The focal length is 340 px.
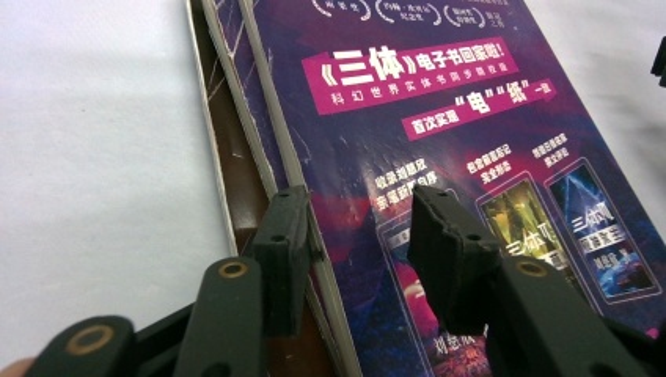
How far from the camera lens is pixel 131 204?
11.0 cm

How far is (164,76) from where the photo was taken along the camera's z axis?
0.428 ft

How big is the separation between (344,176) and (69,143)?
3.55 inches

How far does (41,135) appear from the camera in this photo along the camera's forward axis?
0.108 m

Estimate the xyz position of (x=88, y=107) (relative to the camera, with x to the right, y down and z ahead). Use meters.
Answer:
(-0.084, -0.028, 0.116)

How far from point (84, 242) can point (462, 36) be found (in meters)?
0.189

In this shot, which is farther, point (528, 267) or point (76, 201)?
point (76, 201)

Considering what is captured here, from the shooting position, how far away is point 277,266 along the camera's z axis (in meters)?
0.069

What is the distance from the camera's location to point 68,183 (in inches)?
4.16

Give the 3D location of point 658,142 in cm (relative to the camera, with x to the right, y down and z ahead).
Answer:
(25.3, -3.6, 26.3)

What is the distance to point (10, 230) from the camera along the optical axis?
0.316ft

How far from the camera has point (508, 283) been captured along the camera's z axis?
65 mm

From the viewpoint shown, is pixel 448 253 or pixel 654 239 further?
pixel 654 239

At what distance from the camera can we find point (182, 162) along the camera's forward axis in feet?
0.398

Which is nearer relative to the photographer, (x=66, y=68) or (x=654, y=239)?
(x=66, y=68)

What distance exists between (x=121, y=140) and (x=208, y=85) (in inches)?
1.41

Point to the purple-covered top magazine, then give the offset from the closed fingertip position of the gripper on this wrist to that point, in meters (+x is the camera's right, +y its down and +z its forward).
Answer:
(440, 142), offset (0.033, -0.026, 0.022)

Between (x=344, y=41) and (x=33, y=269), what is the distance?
0.414 feet
